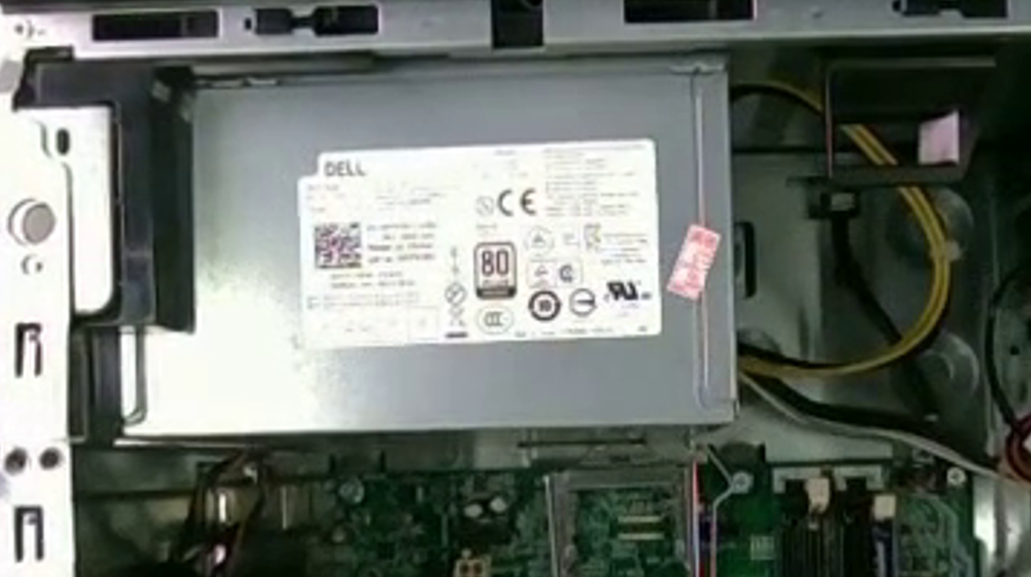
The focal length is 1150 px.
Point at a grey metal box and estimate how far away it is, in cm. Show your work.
Location: (255, 367)
Edge pixels: (196, 253), (727, 240)
Size in pixels = sqrt((727 - 196)^2 + (253 - 240)^2) = 531 px
Real size: about 11.5 cm
Distance = focal length * real size / size in pixels = 1150 * 11.5 / 531 = 24.9 cm
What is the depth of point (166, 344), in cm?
24.6
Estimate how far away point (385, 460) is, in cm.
39.6
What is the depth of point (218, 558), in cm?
32.8
